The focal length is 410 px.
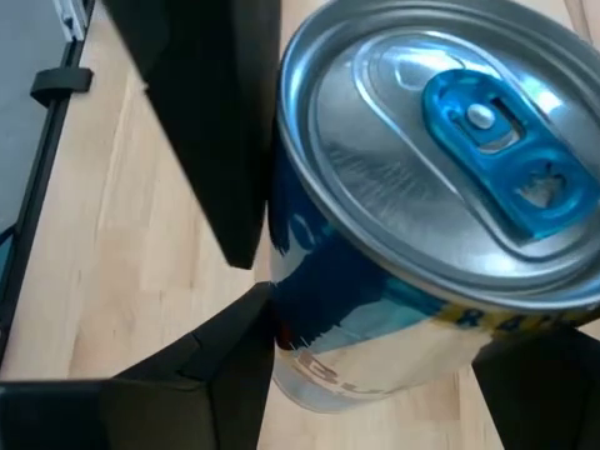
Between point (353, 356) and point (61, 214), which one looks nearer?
point (353, 356)

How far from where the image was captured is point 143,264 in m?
0.332

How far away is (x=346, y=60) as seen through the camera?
0.061 m

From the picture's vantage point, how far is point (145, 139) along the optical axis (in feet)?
1.241

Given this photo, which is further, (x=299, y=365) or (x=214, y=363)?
(x=299, y=365)

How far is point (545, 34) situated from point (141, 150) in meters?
0.364

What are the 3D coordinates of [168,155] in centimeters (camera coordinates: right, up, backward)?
(-11.5, 6.1, -36.7)

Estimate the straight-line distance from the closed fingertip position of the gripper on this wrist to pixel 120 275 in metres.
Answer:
0.278

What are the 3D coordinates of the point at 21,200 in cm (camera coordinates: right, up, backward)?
(-26.5, 2.3, -40.9)

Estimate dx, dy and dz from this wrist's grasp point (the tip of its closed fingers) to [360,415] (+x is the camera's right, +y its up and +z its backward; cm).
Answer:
(1.9, -10.5, -15.1)

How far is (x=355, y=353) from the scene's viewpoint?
76 millimetres

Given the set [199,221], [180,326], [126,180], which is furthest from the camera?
[126,180]

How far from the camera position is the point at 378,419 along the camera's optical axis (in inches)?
10.05

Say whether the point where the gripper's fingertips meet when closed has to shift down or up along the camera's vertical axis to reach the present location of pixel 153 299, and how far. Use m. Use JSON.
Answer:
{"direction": "down", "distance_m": 0.038}

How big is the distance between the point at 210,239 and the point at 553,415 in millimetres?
287

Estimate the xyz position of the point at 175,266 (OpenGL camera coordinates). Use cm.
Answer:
(-9.6, -3.3, -32.5)

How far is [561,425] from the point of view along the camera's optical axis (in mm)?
62

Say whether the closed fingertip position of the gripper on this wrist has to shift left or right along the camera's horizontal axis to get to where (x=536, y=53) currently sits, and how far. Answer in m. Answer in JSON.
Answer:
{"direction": "right", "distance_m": 0.017}

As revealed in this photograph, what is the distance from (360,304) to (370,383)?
3.5 centimetres

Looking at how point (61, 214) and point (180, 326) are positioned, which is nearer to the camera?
point (180, 326)

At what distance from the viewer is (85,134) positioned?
1.295 feet

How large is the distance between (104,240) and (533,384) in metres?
0.344

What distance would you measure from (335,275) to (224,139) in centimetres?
2.5

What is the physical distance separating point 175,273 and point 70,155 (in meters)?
0.165

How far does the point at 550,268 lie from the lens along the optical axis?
5.0 cm

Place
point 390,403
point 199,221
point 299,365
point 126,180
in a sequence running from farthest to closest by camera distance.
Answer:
point 126,180 → point 199,221 → point 390,403 → point 299,365

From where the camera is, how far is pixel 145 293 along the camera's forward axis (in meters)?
0.323
